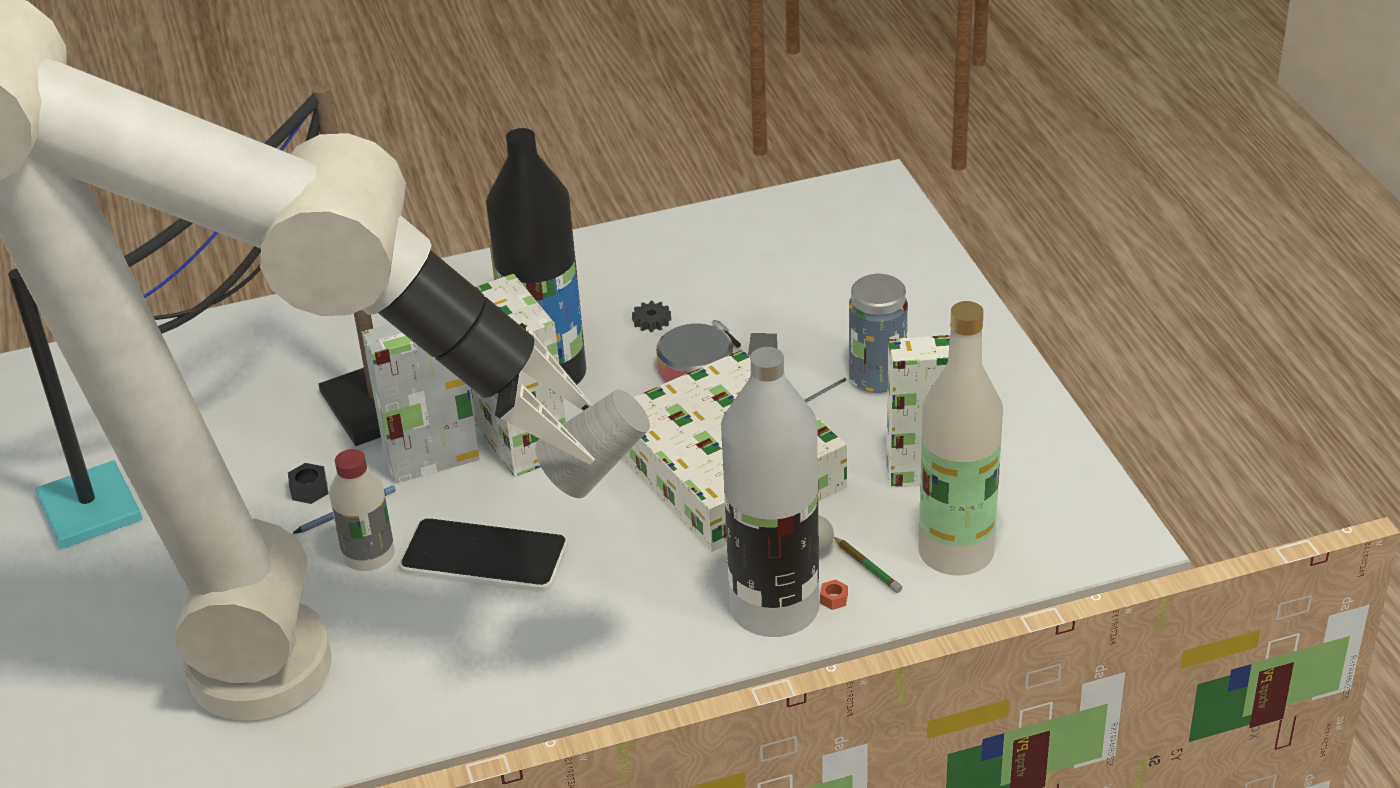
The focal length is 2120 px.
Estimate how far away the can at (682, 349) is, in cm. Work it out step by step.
Physical size ~ 8.4 cm
Opposite edges: (657, 360), (723, 332)
Size in pixels = sqrt((723 - 657)**2 + (360 - 332)**2) = 72 px
Depth = focal length * physical size / size in pixels = 2120 * 8.4 / 72 = 247.3 cm
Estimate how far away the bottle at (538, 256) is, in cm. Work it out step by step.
Physical size ~ 8.6 cm
Opposite edges: (494, 261), (574, 253)
Size in pixels = sqrt((574 - 494)**2 + (261 - 253)**2) = 80 px
Depth = focal length * physical size / size in pixels = 2120 * 8.6 / 80 = 227.9 cm
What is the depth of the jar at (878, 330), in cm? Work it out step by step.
Physical size ~ 13.2 cm
Opposite edges: (878, 274), (878, 392)
Size in pixels = 392 - 274 = 118 px
Depth = focal length * physical size / size in pixels = 2120 * 13.2 / 118 = 237.2 cm
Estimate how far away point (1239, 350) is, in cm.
353.2
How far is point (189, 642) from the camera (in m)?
1.94
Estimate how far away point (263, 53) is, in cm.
443.3
